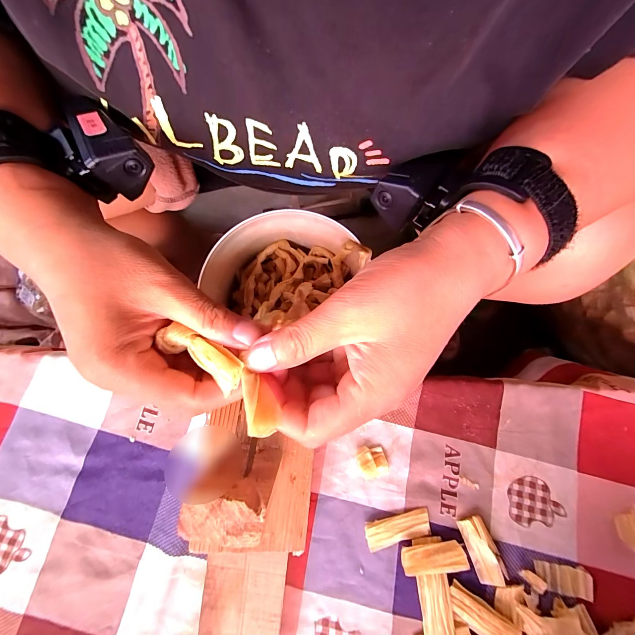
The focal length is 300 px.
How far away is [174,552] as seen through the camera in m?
0.25

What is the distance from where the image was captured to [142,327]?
15.5 cm

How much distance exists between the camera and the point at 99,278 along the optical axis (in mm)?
146

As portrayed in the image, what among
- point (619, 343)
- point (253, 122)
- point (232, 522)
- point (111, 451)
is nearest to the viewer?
point (232, 522)

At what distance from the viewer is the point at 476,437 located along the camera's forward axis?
282 millimetres

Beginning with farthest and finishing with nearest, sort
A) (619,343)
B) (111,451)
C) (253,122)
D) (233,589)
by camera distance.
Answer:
(619,343) > (111,451) > (233,589) > (253,122)

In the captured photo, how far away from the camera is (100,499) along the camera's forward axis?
26.4 centimetres

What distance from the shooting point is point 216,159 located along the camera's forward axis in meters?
0.23

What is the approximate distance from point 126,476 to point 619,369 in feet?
2.12

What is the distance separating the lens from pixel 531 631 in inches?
9.55

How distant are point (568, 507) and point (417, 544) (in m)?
0.14

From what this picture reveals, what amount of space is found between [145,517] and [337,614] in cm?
18.1

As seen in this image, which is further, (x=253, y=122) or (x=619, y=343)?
(x=619, y=343)

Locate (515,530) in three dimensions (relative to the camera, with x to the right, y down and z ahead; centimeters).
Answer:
(17.6, 18.9, 26.9)

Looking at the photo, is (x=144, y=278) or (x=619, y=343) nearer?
(x=144, y=278)

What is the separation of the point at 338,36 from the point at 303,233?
0.36 metres

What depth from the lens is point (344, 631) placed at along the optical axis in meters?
0.25

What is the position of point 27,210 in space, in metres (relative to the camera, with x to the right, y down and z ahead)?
(-0.147, -0.054, 0.154)

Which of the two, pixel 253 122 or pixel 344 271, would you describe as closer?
pixel 253 122

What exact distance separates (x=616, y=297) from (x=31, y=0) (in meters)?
0.60

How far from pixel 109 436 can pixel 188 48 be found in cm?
30.3

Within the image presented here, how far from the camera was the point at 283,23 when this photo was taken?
0.501 ft

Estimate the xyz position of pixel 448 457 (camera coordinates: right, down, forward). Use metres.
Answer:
(0.121, 0.129, 0.280)
